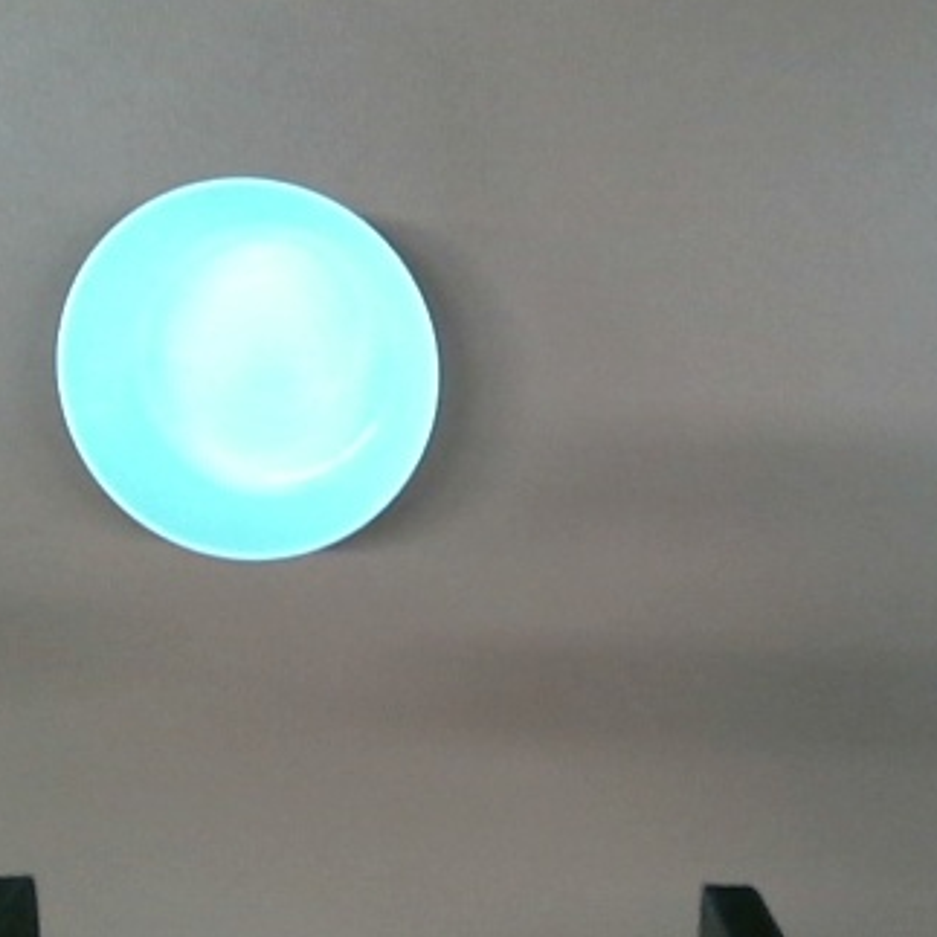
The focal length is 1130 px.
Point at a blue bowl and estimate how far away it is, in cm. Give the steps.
Pixel: (250, 358)
Endpoints: (59, 368), (436, 368)
Apparent size = 436 - 59 = 377 px
Actual size ≈ 12.0 cm
Distance = focal length · actual size / apparent size = 1130 · 12.0 / 377 = 36.0 cm
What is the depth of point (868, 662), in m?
0.41
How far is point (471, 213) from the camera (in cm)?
38.0
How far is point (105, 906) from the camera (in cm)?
43.2
